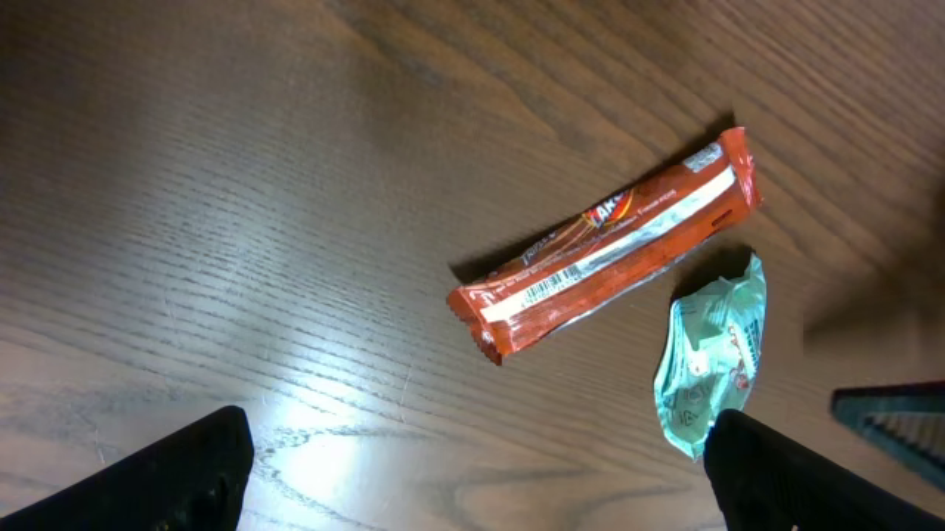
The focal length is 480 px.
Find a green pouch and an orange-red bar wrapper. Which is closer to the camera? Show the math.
Green pouch: at (703, 382), depth ≈ 28.0 cm
Orange-red bar wrapper: at (625, 241), depth ≈ 24.4 cm
Compare the depths: 24.4 < 28.0
Answer: orange-red bar wrapper
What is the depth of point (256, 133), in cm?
21.2
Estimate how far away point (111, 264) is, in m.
0.22
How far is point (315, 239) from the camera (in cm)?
23.2
